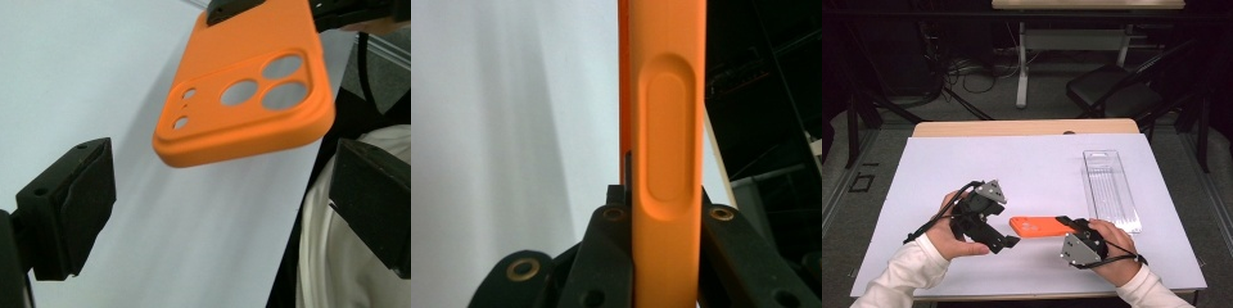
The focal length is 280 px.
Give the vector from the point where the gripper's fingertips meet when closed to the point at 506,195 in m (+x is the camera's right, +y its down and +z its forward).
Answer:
(-0.076, 0.018, 0.050)

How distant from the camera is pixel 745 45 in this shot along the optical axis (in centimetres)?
149.4

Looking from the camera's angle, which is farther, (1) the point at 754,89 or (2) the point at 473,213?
(1) the point at 754,89

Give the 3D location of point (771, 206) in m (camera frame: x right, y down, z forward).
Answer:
(0.936, 0.314, 1.640)

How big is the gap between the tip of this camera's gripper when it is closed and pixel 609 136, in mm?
147

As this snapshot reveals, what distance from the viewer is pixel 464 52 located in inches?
6.81

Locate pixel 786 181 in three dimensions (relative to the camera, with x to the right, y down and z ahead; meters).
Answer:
(1.001, 0.162, 1.590)

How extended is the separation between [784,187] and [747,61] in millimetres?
889

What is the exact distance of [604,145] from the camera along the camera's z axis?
24.5 centimetres

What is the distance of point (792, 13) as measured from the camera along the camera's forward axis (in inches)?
53.05

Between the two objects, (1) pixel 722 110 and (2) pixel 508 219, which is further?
(1) pixel 722 110

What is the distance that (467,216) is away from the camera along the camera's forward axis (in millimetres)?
143

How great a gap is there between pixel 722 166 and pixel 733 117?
4.750ft

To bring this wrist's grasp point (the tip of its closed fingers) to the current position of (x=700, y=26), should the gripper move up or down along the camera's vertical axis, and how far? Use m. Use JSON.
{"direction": "up", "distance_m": 0.028}

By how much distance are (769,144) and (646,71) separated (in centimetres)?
184.9

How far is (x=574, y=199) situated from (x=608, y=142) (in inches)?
2.74

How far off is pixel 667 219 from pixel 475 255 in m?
0.123

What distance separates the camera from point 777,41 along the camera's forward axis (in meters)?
1.725

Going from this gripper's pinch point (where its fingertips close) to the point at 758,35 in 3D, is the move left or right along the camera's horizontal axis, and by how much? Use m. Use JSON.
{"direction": "right", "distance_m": 0.567}

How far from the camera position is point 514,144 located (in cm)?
17.8

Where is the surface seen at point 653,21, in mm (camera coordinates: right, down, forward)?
(6, -22, 45)

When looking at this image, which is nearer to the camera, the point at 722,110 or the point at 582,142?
the point at 582,142

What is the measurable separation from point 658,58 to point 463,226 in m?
0.135

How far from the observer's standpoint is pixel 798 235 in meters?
1.536

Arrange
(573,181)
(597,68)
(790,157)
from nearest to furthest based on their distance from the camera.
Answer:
(573,181) → (597,68) → (790,157)

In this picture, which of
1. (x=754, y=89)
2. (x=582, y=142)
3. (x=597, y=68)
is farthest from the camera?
(x=754, y=89)

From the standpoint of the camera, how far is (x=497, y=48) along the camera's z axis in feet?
0.635
